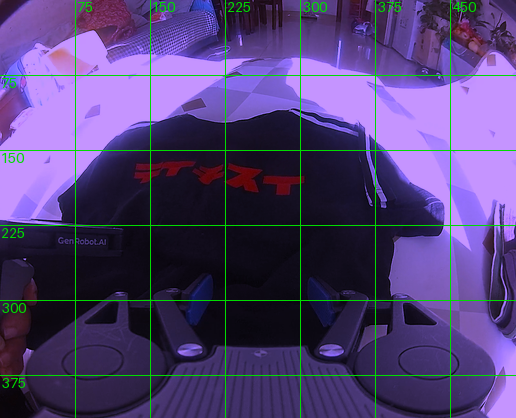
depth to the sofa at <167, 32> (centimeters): 103.5
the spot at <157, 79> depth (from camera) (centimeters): 56.8
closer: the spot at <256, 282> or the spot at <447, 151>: spot at <256, 282>
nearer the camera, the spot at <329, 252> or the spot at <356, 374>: spot at <356, 374>
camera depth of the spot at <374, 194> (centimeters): 23.7
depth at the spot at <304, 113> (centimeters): 33.0
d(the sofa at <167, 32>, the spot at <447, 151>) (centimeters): 154.2
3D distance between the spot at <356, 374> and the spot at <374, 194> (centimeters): 22.6
